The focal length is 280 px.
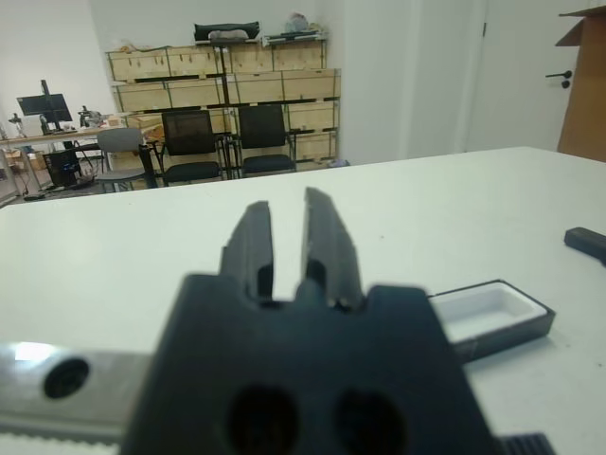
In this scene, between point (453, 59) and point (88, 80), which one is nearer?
point (453, 59)

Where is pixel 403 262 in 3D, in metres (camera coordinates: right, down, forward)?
(0.133, 0.037, 0.316)

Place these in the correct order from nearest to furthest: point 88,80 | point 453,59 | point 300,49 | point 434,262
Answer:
1. point 434,262
2. point 453,59
3. point 300,49
4. point 88,80

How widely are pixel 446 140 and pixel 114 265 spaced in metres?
2.852

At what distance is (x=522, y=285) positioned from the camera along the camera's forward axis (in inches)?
10.38

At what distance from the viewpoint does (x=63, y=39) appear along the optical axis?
2877 mm

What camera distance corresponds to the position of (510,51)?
203.5 cm

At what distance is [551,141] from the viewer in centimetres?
189.4

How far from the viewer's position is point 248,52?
2594 millimetres

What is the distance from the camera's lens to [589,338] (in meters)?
0.201

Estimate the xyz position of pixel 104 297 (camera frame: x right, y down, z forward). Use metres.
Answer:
(-0.192, 0.072, 0.294)

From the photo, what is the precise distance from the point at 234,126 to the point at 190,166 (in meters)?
0.577

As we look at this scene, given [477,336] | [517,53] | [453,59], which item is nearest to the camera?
[477,336]

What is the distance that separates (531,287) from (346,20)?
105.57 inches

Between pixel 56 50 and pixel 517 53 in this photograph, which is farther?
pixel 56 50

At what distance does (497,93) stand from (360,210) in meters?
2.539

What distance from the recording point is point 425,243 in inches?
13.84

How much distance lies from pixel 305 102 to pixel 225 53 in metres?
0.854

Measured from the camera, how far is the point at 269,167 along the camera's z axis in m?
2.354

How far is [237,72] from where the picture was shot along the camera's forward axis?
2.619 m

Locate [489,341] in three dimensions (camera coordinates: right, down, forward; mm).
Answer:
(140, 78, 192)

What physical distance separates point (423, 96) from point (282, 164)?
133.3cm
